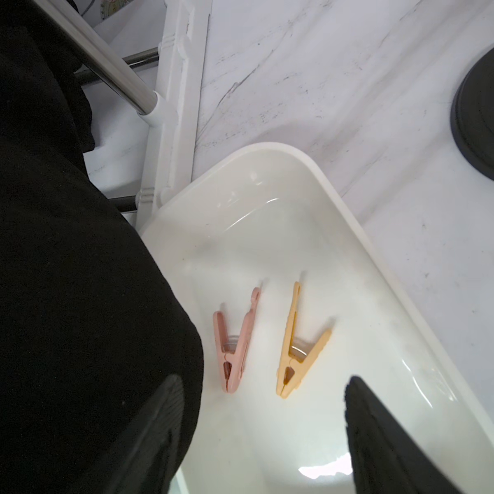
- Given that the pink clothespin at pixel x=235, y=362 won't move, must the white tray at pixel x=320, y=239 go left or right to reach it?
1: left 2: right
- 1
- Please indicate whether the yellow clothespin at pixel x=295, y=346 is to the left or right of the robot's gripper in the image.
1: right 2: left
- 1
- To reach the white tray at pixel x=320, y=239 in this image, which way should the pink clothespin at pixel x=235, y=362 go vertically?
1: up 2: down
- 1
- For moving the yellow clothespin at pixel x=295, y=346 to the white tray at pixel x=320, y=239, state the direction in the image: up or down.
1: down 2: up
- 2
